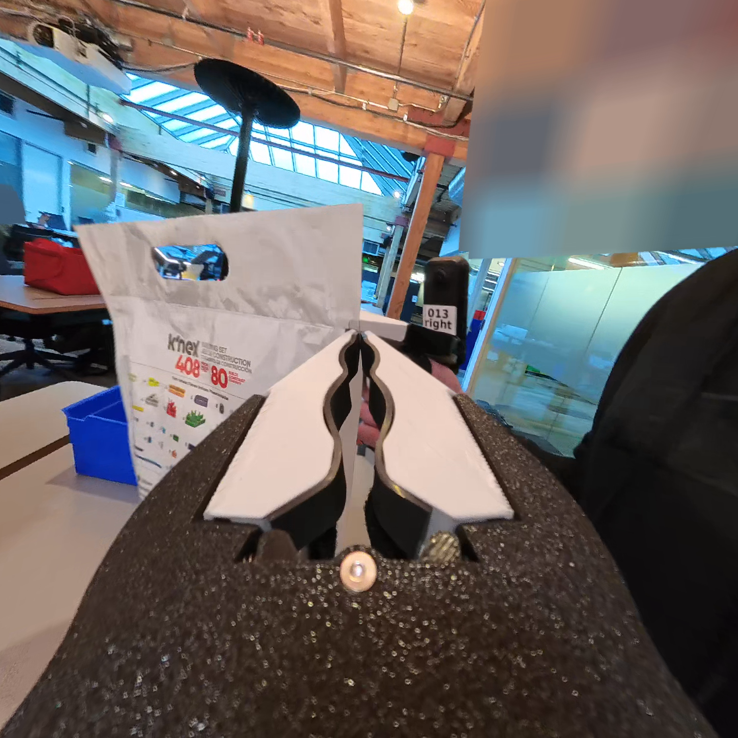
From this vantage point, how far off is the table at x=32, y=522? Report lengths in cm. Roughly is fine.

36 cm.

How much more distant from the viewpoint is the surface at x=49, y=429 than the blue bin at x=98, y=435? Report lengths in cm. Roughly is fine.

10 cm.

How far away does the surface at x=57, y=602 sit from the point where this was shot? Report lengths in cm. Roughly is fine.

30 cm.

